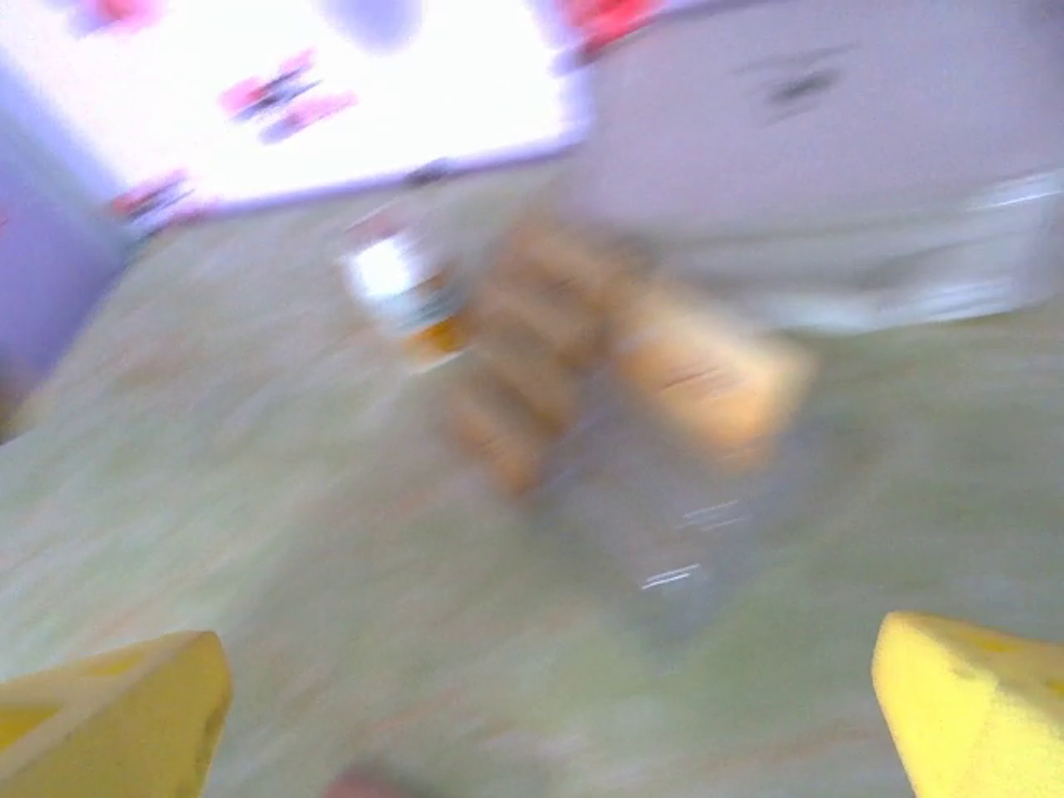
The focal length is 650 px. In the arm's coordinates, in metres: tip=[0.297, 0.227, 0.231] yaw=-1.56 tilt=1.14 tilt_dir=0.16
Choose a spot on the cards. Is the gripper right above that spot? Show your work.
Cards: at (557, 358)
Going straight down, the gripper lands: below the image
Error right in the image ≈ -0.037 m
Error up in the image ≈ 0.197 m
Image right, in the arm's axes = (cos(yaw), sin(yaw)) = (cos(-1.56), sin(-1.56)) = (0.011, -1.000)
Image up, in the arm's axes = (-sin(yaw), cos(yaw)) = (1.000, 0.011)
Move = error right × image right + error up × image up = -0.037 × (0.011, -1.000) + 0.197 × (1.000, 0.011) = (0.197, 0.039) m
Target = tip + move = (0.297, 0.227) + (0.197, 0.039) = (0.494, 0.266) m
Distance to move = √(0.197² + 0.039²) = 0.201 m
Lined up (within 0.02 m)? 0.201 ≥ 0.02, so no
